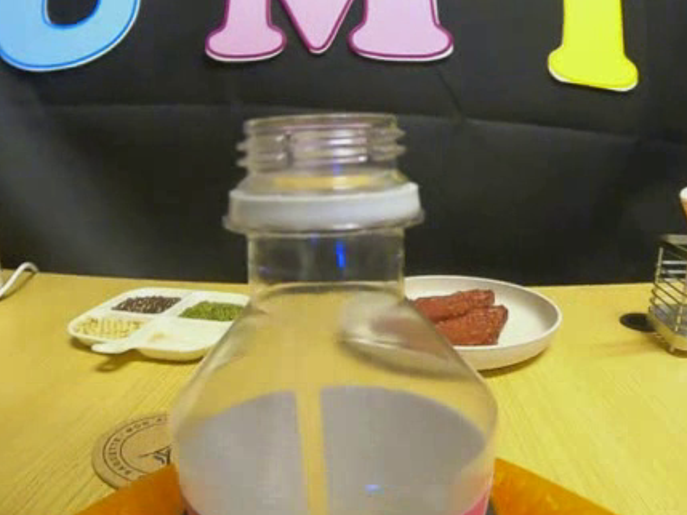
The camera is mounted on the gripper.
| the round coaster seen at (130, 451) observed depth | 9 inches |
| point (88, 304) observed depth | 21 inches |
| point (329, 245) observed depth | 3 inches |
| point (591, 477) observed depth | 9 inches |
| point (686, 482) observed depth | 8 inches |
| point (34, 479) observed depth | 8 inches |
